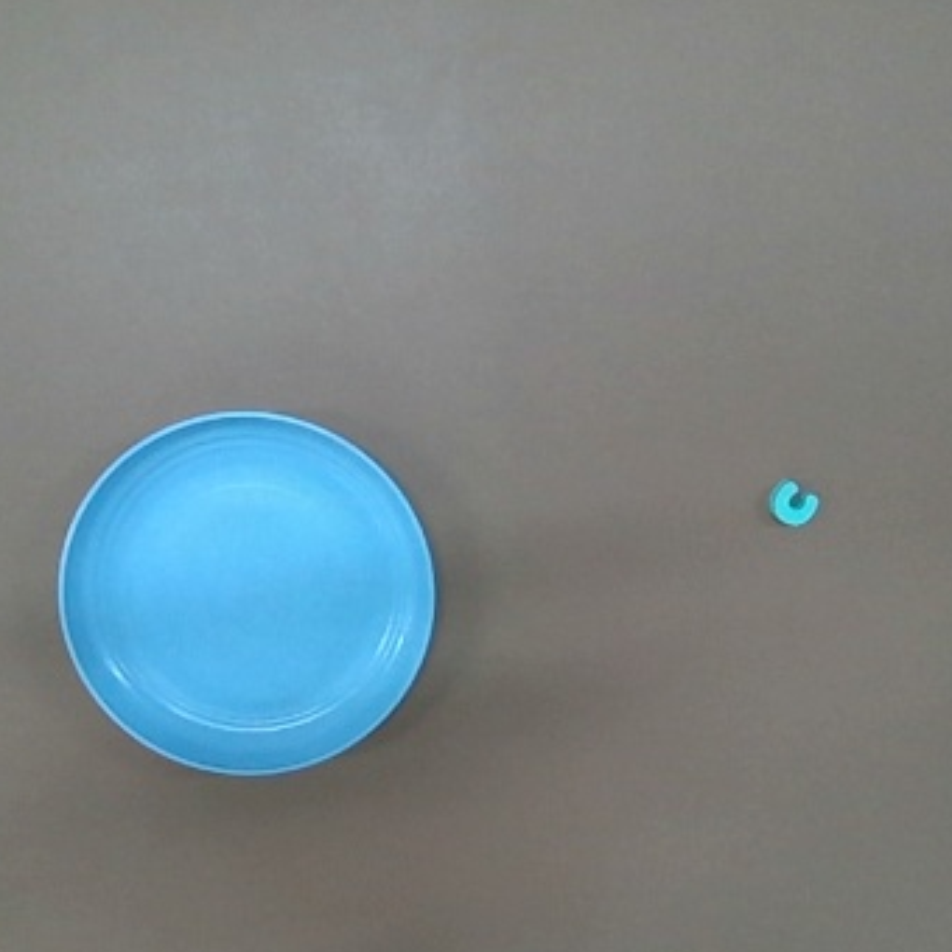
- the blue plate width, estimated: 201 mm
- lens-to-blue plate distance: 598 mm
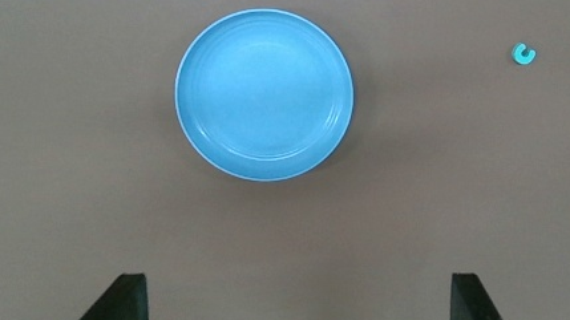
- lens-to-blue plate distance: 598 mm
